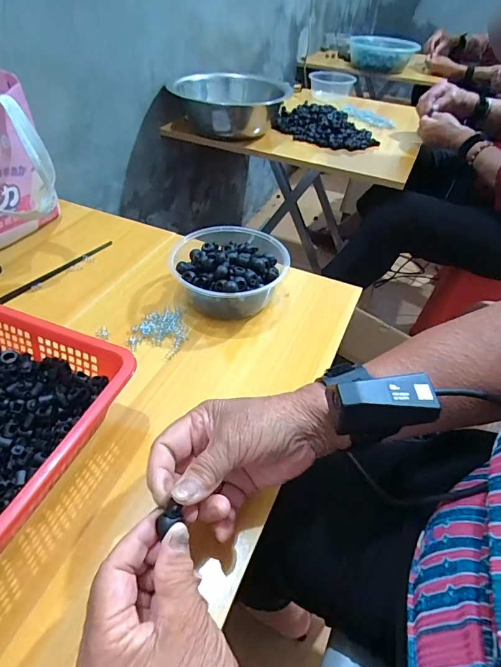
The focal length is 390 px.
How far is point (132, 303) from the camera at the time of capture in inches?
19.32

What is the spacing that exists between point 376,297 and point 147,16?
3.144ft

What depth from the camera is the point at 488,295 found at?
1041 mm

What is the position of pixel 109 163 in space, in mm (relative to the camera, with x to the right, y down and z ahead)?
(-297, -358, 821)

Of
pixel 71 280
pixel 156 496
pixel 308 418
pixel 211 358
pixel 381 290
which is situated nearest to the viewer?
pixel 156 496

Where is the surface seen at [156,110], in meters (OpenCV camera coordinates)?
(-0.208, -0.496, 0.871)

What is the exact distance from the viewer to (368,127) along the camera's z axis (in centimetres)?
102.2

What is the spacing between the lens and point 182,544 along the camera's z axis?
242 mm

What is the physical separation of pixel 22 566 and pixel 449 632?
28.6 centimetres

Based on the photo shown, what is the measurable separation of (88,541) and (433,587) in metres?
0.24

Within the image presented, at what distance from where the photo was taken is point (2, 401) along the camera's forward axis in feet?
1.12

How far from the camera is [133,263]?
1.808 feet

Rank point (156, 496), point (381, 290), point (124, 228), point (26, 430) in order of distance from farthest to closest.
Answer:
point (381, 290) → point (124, 228) → point (26, 430) → point (156, 496)

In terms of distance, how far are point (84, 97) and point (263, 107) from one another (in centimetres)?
35.6

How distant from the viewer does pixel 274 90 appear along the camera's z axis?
0.95 m

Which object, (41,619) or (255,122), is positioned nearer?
(41,619)

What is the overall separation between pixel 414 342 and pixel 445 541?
14.4cm

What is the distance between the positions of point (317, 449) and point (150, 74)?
861 mm

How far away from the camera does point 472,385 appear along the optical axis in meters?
0.29

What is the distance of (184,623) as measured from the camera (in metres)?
0.21

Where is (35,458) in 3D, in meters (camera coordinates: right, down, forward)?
(-0.175, 0.101, 0.319)

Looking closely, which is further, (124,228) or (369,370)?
(124,228)

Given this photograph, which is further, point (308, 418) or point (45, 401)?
point (45, 401)
